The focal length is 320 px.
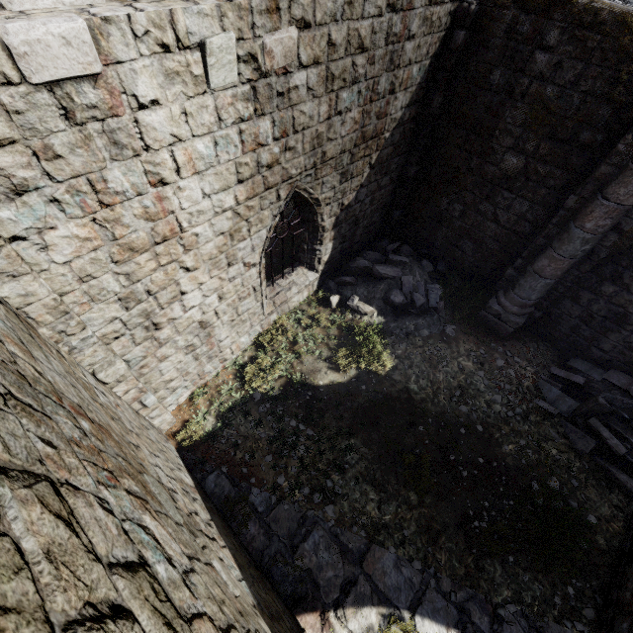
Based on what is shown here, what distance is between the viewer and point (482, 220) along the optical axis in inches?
332

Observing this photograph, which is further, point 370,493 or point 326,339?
point 326,339

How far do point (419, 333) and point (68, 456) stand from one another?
850 cm

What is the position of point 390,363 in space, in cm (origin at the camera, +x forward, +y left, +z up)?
(827, -192, -123)

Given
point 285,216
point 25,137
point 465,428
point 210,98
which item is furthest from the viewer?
point 285,216

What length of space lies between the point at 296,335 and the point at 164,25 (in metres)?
6.63

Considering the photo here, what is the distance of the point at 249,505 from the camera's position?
258 inches

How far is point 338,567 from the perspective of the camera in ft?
19.9

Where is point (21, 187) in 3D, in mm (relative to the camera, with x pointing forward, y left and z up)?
(3021, 2818, 1232)

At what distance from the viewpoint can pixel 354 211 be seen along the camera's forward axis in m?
8.37

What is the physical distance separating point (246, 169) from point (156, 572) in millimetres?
4766

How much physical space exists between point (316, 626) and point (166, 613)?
19.7 ft

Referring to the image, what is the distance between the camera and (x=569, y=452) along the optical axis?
7.35m

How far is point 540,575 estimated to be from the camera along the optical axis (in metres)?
6.23

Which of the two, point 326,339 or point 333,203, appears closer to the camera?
point 333,203

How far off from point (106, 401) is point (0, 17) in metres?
3.94

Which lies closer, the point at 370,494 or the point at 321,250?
the point at 370,494

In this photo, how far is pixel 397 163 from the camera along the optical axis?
841 centimetres

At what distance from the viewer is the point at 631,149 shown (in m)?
5.63

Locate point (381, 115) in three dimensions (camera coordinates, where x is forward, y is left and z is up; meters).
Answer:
(6.49, -1.33, 4.13)

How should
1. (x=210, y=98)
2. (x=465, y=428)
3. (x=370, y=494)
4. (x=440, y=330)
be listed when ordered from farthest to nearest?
1. (x=440, y=330)
2. (x=465, y=428)
3. (x=370, y=494)
4. (x=210, y=98)

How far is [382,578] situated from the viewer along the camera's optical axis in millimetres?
6027

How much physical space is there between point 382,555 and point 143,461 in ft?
16.9
